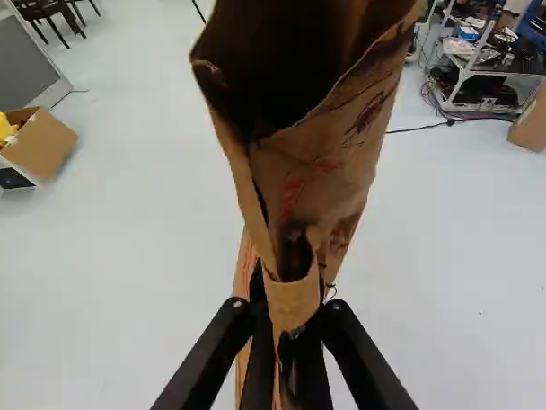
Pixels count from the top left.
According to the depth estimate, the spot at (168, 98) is 6 feet from the camera.
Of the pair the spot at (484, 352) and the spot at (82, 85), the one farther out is the spot at (82, 85).
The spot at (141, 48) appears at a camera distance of 9 feet.
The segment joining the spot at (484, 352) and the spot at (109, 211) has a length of 6 feet.
